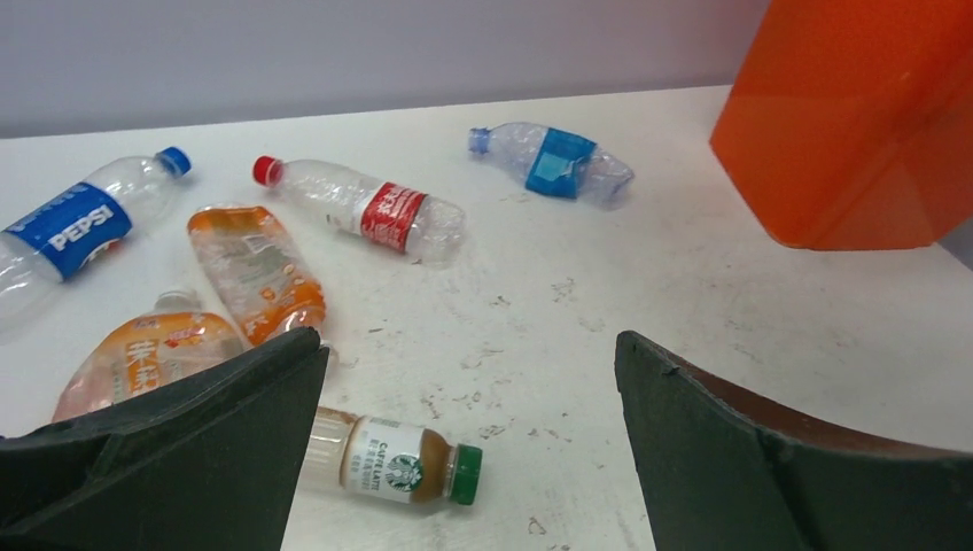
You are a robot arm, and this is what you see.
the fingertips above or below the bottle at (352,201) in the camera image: below
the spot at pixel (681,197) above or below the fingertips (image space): above
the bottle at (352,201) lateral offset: left: 13 cm
